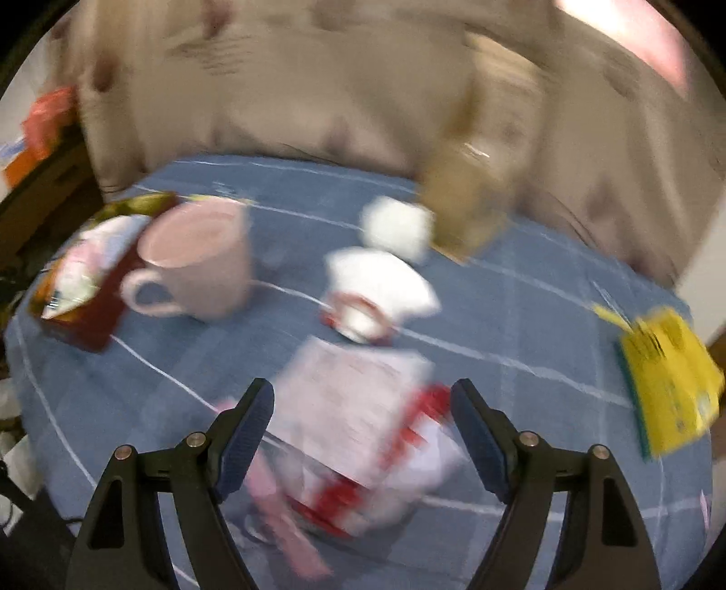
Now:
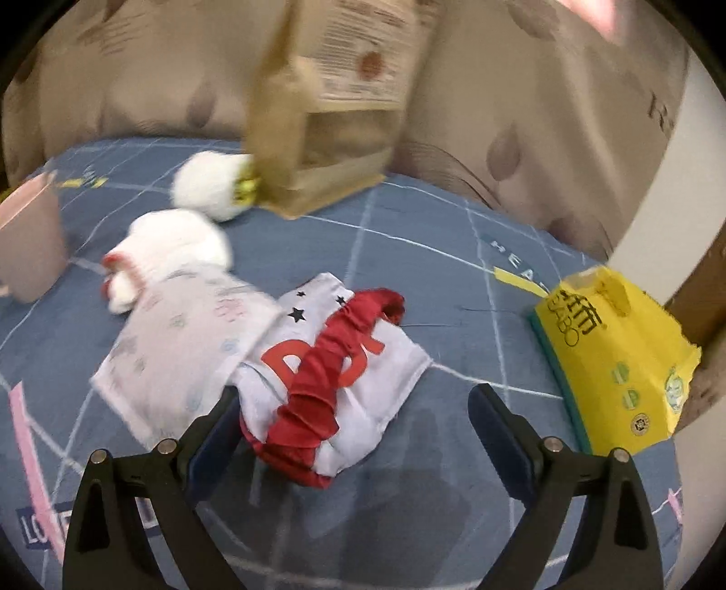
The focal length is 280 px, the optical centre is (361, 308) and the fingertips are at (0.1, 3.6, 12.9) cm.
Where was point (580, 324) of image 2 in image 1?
[649, 354]
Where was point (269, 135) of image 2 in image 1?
[446, 194]
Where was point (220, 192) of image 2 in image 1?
[412, 240]
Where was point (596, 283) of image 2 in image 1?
[662, 323]
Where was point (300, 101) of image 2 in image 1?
[478, 174]
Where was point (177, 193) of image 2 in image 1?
[371, 235]
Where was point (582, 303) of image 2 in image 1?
[652, 339]
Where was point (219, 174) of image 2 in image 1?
[410, 225]
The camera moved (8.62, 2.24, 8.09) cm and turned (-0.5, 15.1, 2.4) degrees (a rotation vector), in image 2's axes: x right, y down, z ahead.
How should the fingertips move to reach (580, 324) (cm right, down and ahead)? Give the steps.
Same point in image 1: (649, 354)
Lens distortion: too large to triangulate
Depth ≈ 16.3 cm
Right of the camera ≈ 16.5 cm
Down from the camera ≈ 1.2 cm
From the fingertips = (right, down, depth) − fingertips = (16.5, 1.2, 16.3) − (0.1, 3.6, 12.9) = (16.4, -2.4, 3.4) cm
Would closing now pinch that exact spot? no
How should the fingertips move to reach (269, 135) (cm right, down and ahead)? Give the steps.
Same point in image 1: (446, 194)
Lens distortion: too large to triangulate
Depth ≈ 18.4 cm
Right of the camera ≈ -7.4 cm
Down from the camera ≈ -13.8 cm
From the fingertips = (right, down, depth) − fingertips = (-7.4, -13.8, 18.4) − (0.1, 3.6, 12.9) = (-7.5, -17.4, 5.5) cm
Would closing now pinch that exact spot? no
